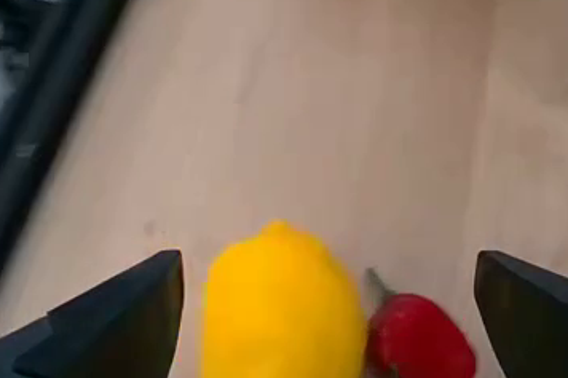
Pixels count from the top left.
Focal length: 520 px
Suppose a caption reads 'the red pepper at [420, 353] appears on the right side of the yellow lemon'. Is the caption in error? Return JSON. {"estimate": "no"}
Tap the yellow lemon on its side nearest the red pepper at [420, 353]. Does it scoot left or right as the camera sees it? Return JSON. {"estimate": "left"}
